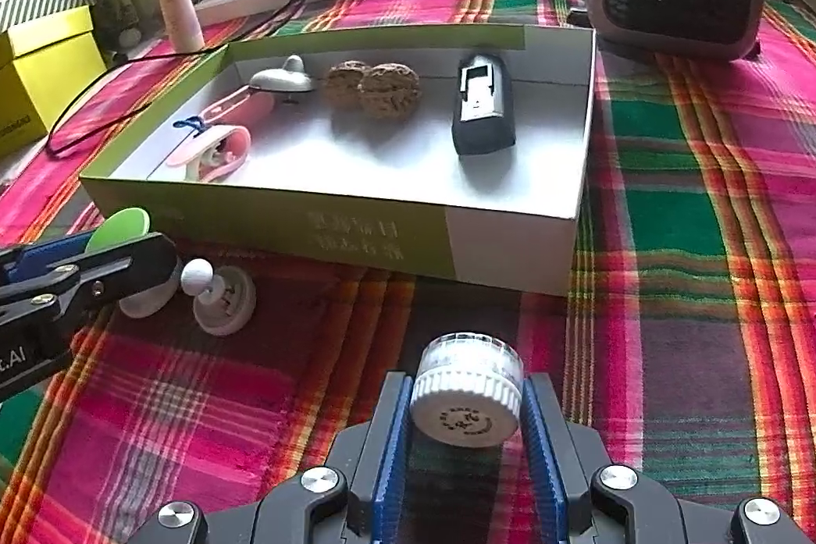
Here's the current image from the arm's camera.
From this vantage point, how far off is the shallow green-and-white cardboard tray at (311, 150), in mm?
230
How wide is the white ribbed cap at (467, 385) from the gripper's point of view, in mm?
25
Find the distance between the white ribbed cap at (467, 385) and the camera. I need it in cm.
10.4
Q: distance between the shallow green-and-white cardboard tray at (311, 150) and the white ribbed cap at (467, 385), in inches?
6.7
